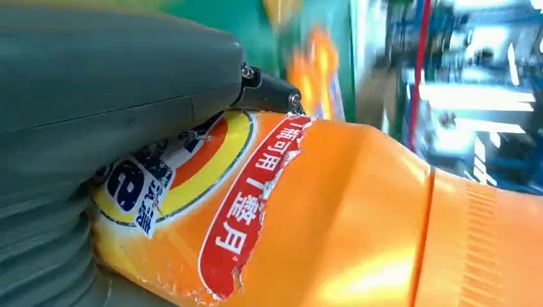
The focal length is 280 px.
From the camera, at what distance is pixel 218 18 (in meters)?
0.35

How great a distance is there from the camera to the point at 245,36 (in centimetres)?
39.5

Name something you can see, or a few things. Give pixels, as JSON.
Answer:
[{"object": "bottle", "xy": [333, 218]}]
